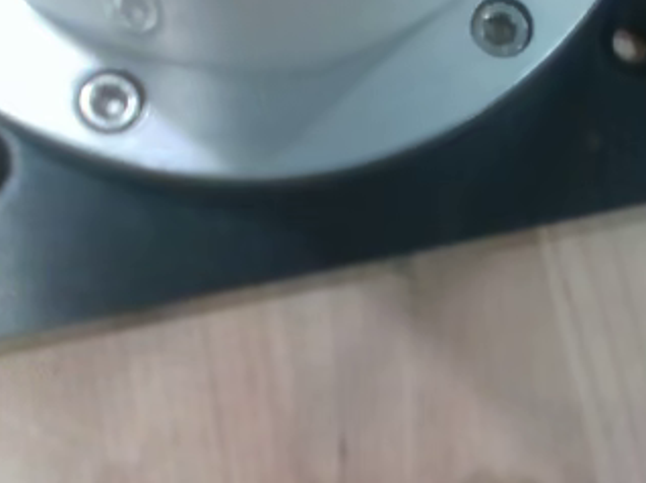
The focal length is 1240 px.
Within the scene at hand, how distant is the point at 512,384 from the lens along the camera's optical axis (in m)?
0.179

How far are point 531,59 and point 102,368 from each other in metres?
0.074

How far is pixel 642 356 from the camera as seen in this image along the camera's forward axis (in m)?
0.179

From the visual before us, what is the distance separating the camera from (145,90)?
16.8cm

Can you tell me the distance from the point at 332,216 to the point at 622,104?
4.5cm

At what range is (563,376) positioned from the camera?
17.9 centimetres

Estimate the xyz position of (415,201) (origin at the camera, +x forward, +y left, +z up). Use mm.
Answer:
(177, -13, 6)

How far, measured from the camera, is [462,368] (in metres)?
0.180

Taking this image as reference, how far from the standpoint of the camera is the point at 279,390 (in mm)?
180

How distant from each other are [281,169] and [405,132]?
17mm

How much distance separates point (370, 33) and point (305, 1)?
0.051ft

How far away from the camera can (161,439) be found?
0.588ft

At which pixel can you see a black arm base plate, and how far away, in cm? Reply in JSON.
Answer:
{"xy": [307, 216], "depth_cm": 17.7}

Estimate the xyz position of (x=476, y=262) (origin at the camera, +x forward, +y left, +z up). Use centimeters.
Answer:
(18.1, -2.3, -0.3)

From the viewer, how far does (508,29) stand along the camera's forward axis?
6.64 inches
